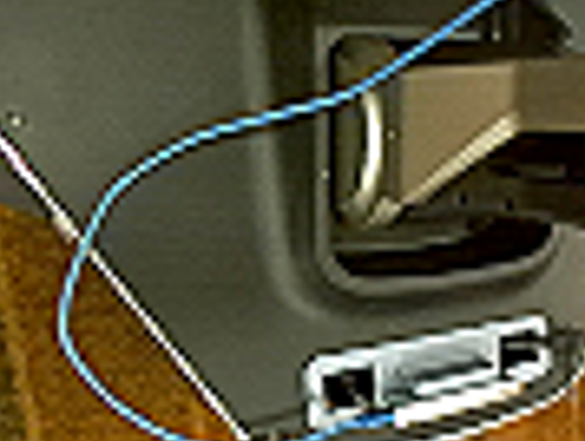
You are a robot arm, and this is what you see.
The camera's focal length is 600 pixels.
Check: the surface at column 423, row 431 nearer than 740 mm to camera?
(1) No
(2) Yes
2
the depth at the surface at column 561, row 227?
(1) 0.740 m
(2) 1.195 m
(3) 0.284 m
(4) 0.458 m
4
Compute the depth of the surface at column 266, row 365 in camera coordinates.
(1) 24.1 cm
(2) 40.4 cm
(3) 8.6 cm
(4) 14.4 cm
2
